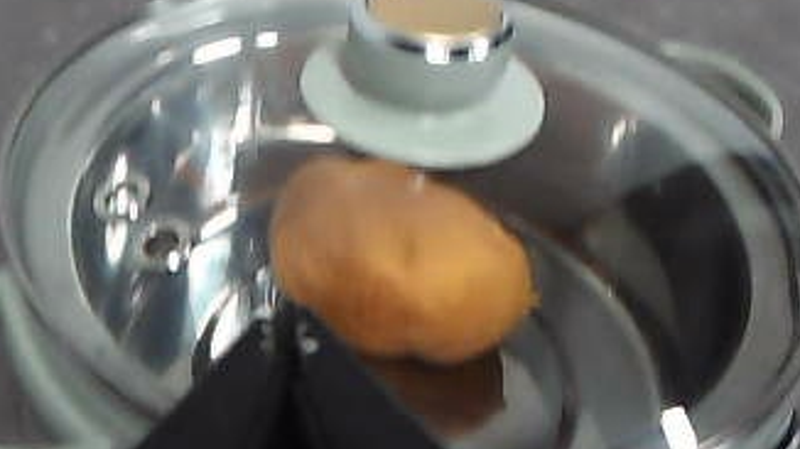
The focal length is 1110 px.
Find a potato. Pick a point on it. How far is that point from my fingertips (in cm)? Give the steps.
Where the fingertips would meet: pixel (285, 347), depth: about 13.3 cm
Potato: pixel (401, 256), depth: about 36.1 cm
Ahead = object depth - fingertip depth = 36.1 - 13.3 = 22.8 cm
Right of the fingertips: about 3.7 cm
Down from the fingertips: about 1.7 cm
Distance = sqrt(ahead^2 + right^2 + down^2) = sqrt(22.8^2 + 3.7^2 + 1.7^2) = 23.2 cm
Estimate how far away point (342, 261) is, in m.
0.363
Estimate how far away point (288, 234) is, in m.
0.378
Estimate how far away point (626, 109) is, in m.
0.395
